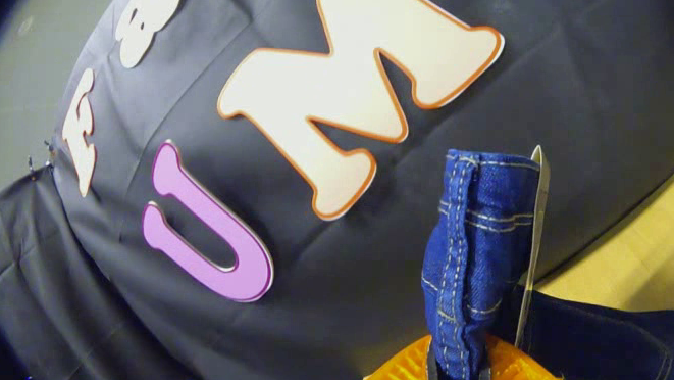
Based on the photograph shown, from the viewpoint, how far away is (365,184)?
1.540 ft

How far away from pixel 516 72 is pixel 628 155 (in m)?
0.22

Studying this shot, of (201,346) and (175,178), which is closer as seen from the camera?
(175,178)

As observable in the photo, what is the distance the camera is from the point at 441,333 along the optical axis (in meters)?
0.10

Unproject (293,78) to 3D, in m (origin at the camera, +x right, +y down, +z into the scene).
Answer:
(-0.075, -0.183, 0.459)

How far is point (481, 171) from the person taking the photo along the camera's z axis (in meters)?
0.09

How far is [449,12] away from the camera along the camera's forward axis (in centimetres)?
36.4

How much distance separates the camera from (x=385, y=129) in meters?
0.44

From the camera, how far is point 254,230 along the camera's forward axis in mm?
549

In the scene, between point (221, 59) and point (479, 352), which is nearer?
point (479, 352)

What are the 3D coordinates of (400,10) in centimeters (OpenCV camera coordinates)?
(6.5, -28.1, 38.6)

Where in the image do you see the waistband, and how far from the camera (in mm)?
(479,248), 89 mm

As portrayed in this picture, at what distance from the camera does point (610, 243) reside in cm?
36.4

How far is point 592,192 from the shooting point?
36.4cm

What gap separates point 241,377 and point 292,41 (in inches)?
33.55

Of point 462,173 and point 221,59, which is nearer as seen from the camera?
point 462,173

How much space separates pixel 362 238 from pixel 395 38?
33.7cm

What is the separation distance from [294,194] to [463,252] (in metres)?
0.44
